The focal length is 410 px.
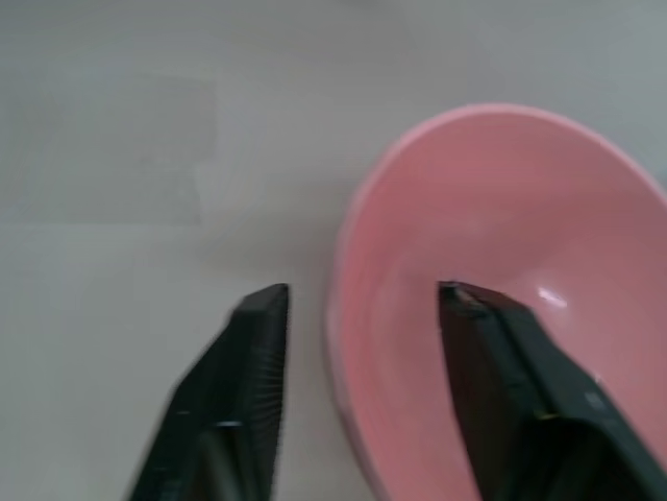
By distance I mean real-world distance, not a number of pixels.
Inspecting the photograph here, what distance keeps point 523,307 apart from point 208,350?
58mm

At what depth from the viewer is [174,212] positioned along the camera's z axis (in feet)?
0.467

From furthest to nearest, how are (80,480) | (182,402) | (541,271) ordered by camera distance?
1. (541,271)
2. (80,480)
3. (182,402)

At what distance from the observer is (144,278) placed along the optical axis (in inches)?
5.28

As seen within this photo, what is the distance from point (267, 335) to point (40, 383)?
87mm

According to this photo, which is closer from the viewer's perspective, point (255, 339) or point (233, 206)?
point (255, 339)

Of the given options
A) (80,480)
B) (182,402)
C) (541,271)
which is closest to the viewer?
(182,402)

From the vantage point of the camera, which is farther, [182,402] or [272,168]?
[272,168]

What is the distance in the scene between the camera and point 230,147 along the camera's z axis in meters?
0.153

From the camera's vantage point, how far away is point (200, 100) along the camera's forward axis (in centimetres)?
15.4

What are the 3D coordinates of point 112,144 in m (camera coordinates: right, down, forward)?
(-0.075, -0.037, 0.141)

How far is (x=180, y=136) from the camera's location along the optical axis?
0.488 feet

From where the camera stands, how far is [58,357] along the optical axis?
120 mm

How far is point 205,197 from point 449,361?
0.327ft

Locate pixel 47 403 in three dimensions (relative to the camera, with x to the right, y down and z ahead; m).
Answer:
(-0.080, 0.044, 0.117)

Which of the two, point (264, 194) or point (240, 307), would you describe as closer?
point (240, 307)

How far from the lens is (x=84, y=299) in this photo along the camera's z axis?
0.127 m

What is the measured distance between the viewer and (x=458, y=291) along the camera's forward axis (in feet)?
0.300

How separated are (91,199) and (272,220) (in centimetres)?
6.0

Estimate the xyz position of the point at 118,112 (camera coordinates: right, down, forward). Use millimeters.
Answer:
(-74, -49, 144)

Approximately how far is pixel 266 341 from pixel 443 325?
0.045 meters

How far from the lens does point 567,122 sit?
0.460ft
